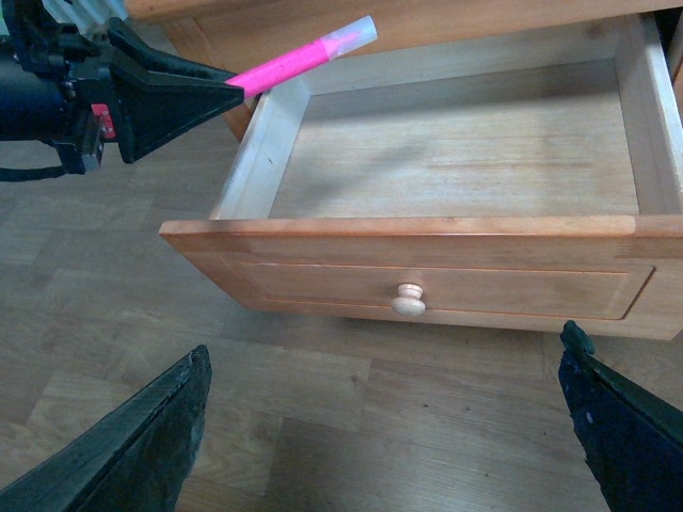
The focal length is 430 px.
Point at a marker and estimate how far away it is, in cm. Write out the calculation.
Location: (304, 56)
Endpoints: (240, 88), (375, 26)
Size in pixels = √((375 − 240)² + (88 − 26)²) = 149 px
Physical size ≈ 9.6 cm
Distance from the camera = focal length × physical size ÷ size in pixels = 430 × 9.6 ÷ 149 = 27.7 cm
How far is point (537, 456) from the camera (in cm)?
53.1
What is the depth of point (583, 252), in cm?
24.1
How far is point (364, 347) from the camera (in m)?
0.676
